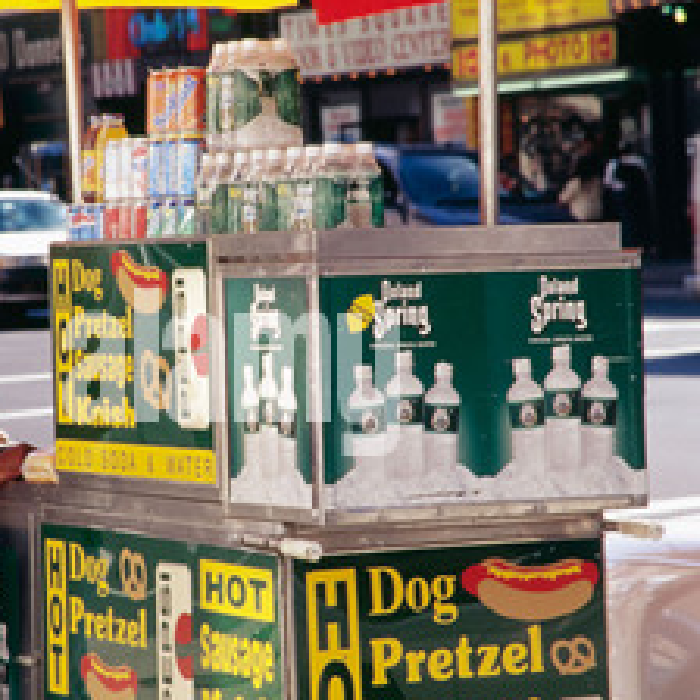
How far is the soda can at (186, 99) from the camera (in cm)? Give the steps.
Edge pixels: (190, 67), (188, 138)
True span ≈ 16.4 cm
Apparent span = sqrt((190 - 188)^2 + (138 - 67)^2) = 71 px
Focal length ≈ 2490 px
Distance = focal length * true span / apparent span = 2490 * 16.4 / 71 = 575.2 cm
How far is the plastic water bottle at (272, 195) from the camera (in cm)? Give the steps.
Edge pixels: (275, 149), (273, 232)
True span ≈ 17.7 cm
Apparent span = sqrt((275 - 273)^2 + (232 - 149)^2) = 83 px
Distance = focal length * true span / apparent span = 2490 * 17.7 / 83 = 531.0 cm
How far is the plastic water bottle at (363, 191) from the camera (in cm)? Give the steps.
Edge pixels: (365, 143), (365, 229)
True span ≈ 18.1 cm
Apparent span = 229 - 143 = 86 px
Distance = focal length * true span / apparent span = 2490 * 18.1 / 86 = 524.1 cm
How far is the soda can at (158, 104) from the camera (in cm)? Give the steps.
Edge pixels: (156, 70), (156, 140)
True span ≈ 16.4 cm
Apparent span = 140 - 70 = 70 px
Distance = focal length * true span / apparent span = 2490 * 16.4 / 70 = 583.4 cm
